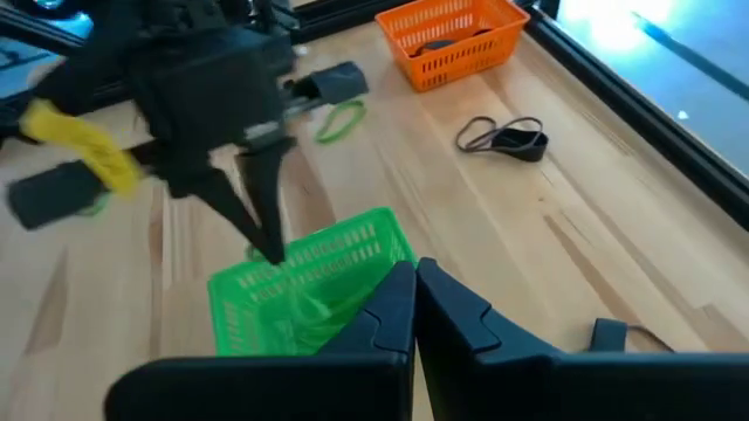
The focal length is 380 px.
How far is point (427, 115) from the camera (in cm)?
43.9
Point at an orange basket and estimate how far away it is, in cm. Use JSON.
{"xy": [427, 21], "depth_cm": 49.5}
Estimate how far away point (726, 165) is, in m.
0.328
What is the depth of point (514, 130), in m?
0.383
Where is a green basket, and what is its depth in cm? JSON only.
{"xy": [284, 304], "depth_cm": 32.6}
